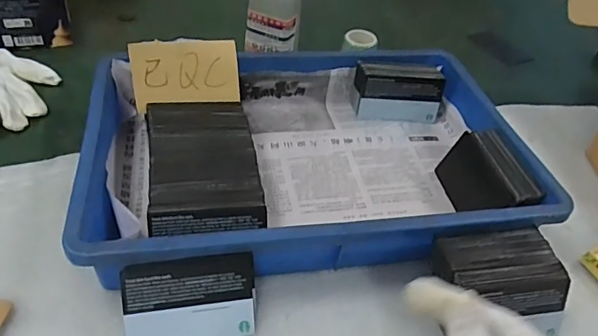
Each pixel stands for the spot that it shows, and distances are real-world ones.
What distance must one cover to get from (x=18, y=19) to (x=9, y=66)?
65 mm

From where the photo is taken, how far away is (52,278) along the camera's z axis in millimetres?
352

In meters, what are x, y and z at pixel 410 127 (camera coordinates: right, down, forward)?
(0.119, -0.044, 0.524)

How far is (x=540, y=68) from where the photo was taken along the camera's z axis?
26.96 inches

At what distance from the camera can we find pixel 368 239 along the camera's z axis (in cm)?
35.2

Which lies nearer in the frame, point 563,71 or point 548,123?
point 548,123

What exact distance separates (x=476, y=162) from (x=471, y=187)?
2.3 centimetres

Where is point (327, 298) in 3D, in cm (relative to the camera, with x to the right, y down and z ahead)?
(2.1, 9.9, 37.0)

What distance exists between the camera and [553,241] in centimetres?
43.2

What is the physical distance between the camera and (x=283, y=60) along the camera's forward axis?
1.665ft

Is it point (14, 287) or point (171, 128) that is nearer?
point (14, 287)

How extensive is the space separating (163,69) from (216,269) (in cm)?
19.5

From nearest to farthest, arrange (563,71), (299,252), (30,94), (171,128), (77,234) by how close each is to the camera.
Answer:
(77,234)
(299,252)
(171,128)
(30,94)
(563,71)

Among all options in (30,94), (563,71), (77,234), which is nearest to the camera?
(77,234)

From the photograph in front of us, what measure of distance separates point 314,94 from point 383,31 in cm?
21.6

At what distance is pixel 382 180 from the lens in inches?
18.14

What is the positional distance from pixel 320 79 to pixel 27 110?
299mm

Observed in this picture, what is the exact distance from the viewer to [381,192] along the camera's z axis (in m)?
0.449

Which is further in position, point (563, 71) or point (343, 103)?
point (563, 71)

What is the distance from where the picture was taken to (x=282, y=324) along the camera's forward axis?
0.350 metres

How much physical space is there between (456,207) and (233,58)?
0.241 m

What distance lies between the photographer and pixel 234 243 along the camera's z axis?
0.329 meters

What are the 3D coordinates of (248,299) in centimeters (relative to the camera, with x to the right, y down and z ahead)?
(-3.5, 9.2, 34.2)
